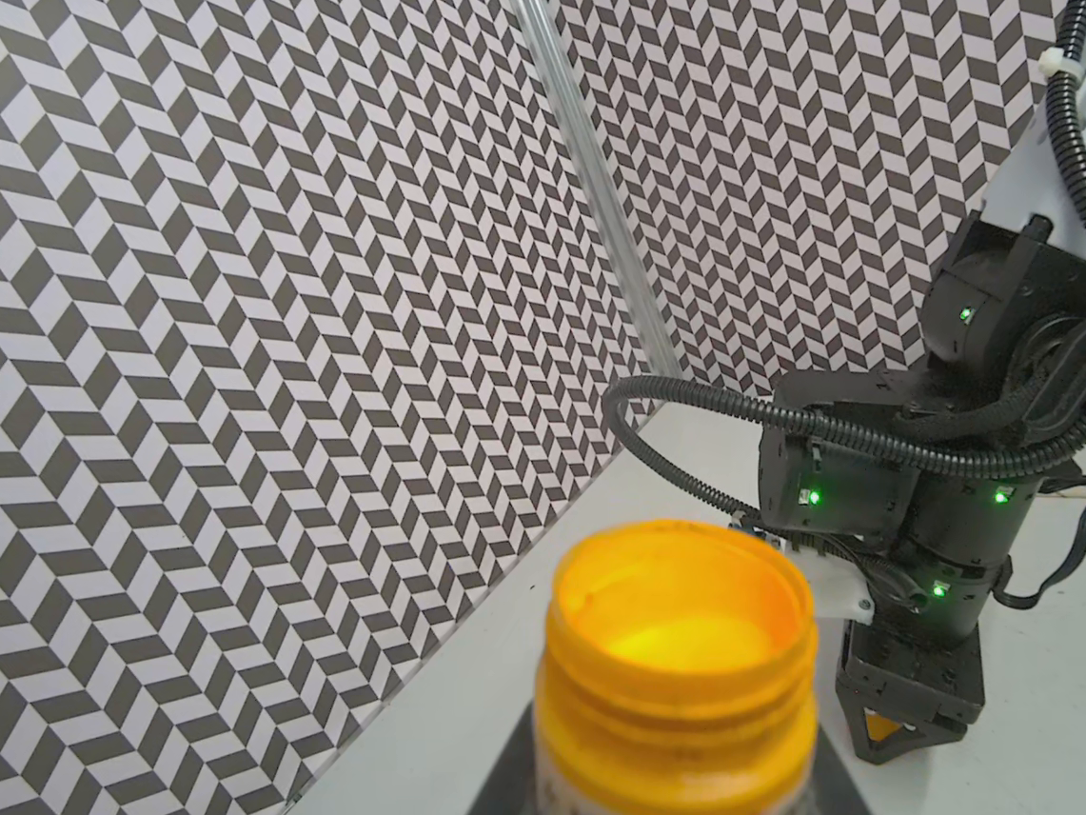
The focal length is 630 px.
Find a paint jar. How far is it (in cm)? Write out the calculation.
Pixel: (677, 725)
Edge pixels: (535, 699), (814, 699)
Size in the image = 814 - 535 = 279 px
Real size ~ 3.0 cm
Distance = focal length * real size / size in the image = 630 * 3.0 / 279 = 6.8 cm
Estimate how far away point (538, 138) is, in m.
0.810
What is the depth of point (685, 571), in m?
0.075
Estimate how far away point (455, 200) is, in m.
0.712
